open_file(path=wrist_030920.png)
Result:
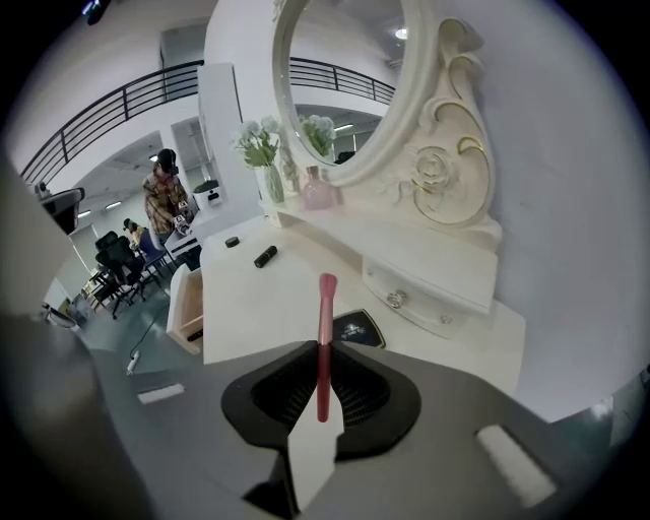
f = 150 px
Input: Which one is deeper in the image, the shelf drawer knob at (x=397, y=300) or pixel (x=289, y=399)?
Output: the shelf drawer knob at (x=397, y=300)
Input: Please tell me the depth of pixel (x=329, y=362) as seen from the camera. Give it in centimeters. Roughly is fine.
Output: about 10 cm
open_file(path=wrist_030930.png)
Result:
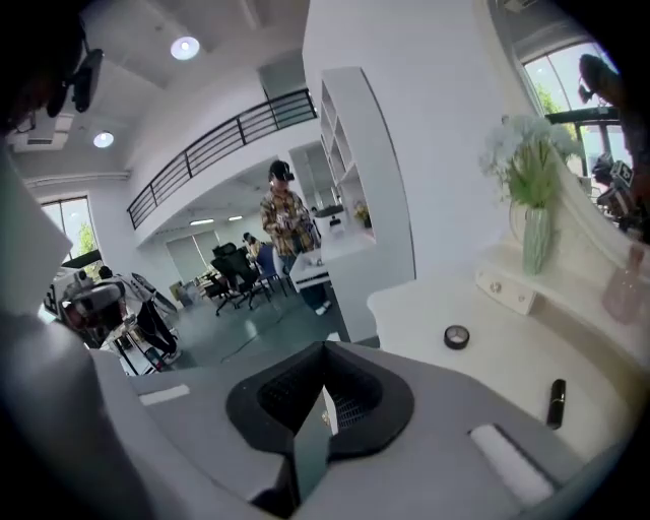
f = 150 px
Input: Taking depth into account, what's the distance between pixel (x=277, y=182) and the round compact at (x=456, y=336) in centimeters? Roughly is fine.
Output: about 153 cm
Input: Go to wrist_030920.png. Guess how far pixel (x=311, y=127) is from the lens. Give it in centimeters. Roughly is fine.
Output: about 45 cm
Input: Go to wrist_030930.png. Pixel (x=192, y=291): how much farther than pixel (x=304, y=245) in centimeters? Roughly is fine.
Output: about 266 cm
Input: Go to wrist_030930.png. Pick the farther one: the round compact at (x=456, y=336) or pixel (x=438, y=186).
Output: pixel (x=438, y=186)
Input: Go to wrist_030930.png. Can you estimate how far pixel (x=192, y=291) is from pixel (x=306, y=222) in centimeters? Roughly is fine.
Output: about 525 cm
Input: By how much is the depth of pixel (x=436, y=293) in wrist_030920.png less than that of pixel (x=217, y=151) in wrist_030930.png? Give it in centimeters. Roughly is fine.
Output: 231 cm
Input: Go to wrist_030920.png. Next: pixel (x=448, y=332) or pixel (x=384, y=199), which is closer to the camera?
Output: pixel (x=448, y=332)
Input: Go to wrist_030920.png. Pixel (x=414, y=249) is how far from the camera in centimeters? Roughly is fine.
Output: about 20 cm
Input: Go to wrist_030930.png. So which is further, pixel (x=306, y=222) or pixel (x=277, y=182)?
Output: pixel (x=306, y=222)
